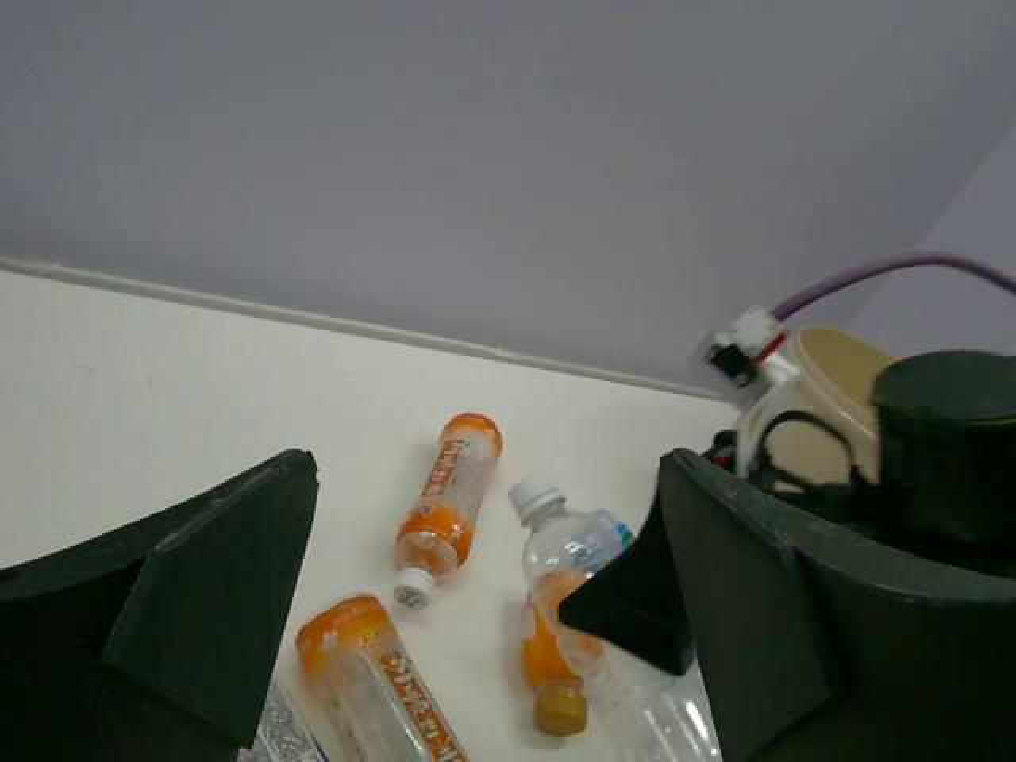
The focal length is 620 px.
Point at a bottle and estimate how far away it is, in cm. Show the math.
Position in the image: (435, 532)
Opposite edges: (417, 498), (474, 523)
Span in the image = sqrt((474 - 417)^2 + (523 - 498)^2) = 62 px
Actual span ≈ 5.5 cm
Distance = focal length * actual span / span in the image = 620 * 5.5 / 62 = 55.0 cm
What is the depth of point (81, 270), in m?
0.67
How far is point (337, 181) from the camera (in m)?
0.67
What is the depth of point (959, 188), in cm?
87.0
